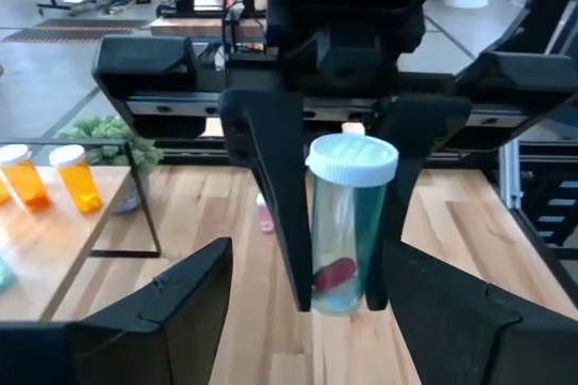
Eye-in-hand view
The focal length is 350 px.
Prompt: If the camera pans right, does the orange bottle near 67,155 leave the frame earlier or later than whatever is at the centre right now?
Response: earlier

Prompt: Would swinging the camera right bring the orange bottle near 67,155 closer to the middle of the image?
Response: no

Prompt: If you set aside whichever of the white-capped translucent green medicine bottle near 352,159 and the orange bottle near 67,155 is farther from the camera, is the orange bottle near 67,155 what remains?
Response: no

